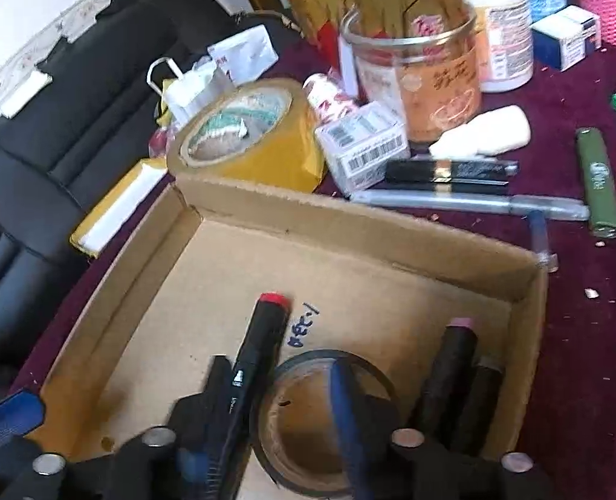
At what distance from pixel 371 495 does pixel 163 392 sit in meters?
0.145

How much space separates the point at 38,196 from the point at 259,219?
929 mm

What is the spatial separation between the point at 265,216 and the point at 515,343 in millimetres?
136

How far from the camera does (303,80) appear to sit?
12.86 inches

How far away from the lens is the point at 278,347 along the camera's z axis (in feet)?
0.556

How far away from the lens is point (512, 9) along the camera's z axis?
0.605 ft

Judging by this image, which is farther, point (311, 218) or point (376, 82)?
point (376, 82)

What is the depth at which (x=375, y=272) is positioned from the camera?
178mm

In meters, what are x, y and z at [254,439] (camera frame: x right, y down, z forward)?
(-0.021, 0.079, 0.139)

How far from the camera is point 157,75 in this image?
2.472ft

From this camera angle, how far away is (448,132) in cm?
20.7

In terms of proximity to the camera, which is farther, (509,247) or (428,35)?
(428,35)

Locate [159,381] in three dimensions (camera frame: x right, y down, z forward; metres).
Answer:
(-0.079, 0.071, 0.179)

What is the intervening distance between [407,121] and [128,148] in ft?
3.165

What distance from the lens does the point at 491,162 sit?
0.618 ft

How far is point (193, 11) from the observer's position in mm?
1050

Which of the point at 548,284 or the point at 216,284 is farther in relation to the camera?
the point at 216,284
